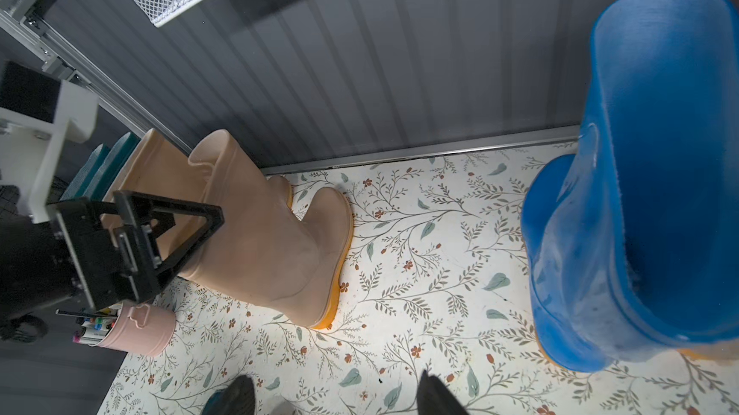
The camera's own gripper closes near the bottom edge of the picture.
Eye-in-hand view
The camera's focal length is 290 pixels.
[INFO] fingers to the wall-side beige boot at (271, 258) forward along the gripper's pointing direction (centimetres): 23.2
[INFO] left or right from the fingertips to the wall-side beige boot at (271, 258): left
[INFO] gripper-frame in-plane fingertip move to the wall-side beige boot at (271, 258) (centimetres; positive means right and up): (-8.5, -9.8)
